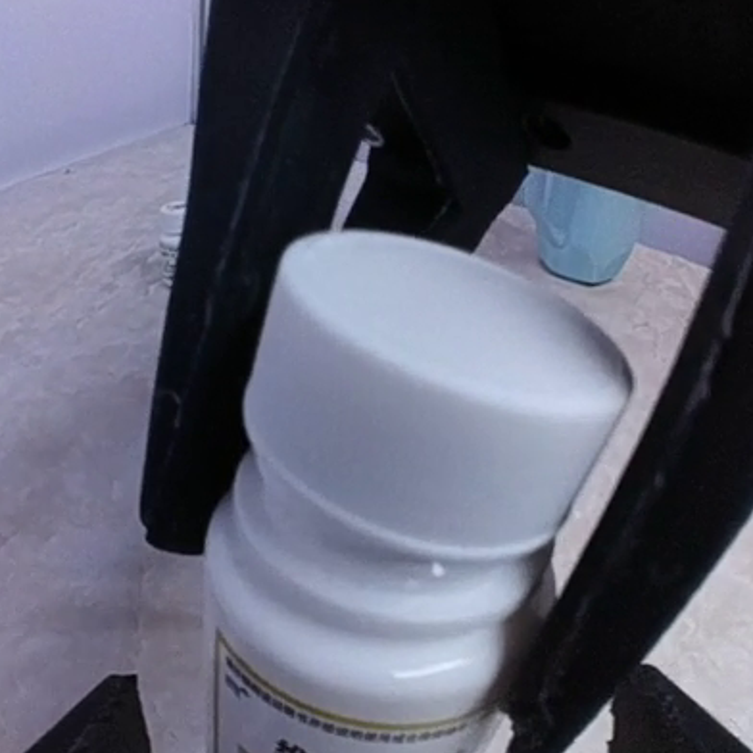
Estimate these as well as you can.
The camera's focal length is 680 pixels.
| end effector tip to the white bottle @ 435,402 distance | 7.4cm. |
